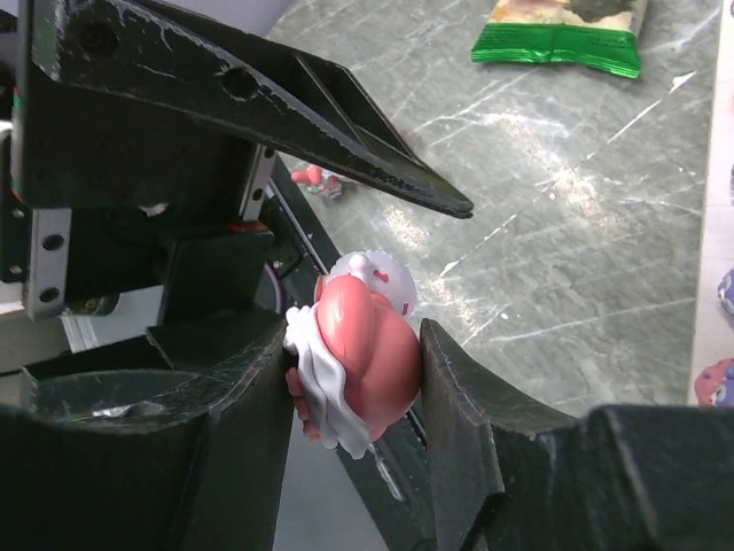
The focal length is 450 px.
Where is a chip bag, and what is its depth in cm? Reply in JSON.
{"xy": [592, 33], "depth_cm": 44.0}
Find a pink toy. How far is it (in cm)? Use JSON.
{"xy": [356, 381], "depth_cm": 11.9}
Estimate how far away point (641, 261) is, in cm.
45.0
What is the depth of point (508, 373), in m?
0.503
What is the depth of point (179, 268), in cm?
17.7
